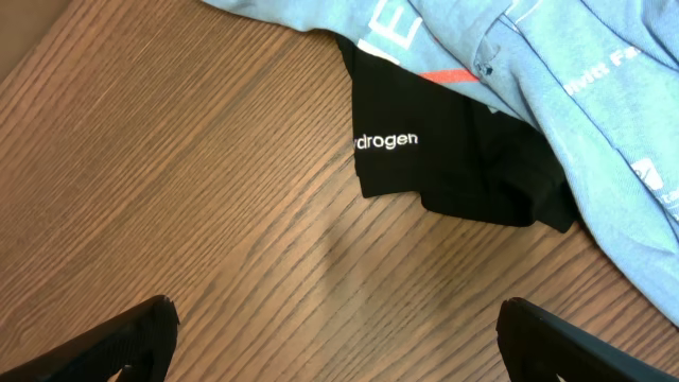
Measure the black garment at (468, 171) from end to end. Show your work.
Physical span ≈ 14.7 cm
Endpoints: (353, 117), (572, 220)
Apparent span = √((572 − 353)² + (220 − 117)²) = 242 px
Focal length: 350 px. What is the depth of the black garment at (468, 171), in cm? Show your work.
Depth = focal length × physical span / apparent span = 350 × 14.7 / 242 = 21.3 cm
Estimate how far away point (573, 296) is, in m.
0.208
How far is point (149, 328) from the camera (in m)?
0.082
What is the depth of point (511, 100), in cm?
19.7
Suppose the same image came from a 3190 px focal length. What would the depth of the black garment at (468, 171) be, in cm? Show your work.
Depth = focal length × physical span / apparent span = 3190 × 14.7 / 242 = 193.8 cm
